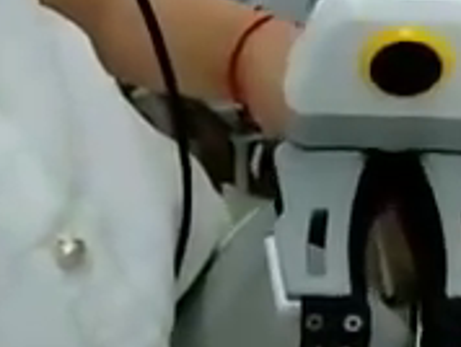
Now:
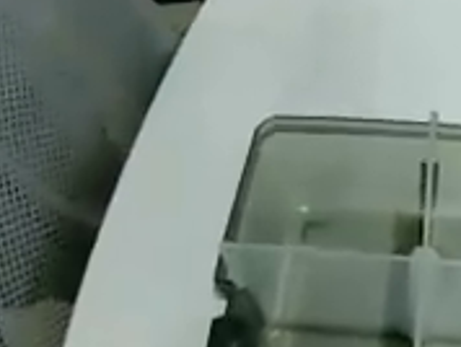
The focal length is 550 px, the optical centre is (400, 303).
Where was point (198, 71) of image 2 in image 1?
out of view
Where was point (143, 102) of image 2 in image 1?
out of view
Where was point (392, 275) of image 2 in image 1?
out of view
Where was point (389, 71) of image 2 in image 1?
out of view
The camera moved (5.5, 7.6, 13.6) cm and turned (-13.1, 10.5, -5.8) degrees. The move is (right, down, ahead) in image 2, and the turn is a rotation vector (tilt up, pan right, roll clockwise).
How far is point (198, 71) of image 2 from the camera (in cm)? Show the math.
In image 1: out of view, so can't triangulate
Depth by eye ≈ 24.7 cm
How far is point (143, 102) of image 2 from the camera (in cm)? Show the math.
In image 1: out of view, so can't triangulate
Depth by eye ≈ 25.0 cm
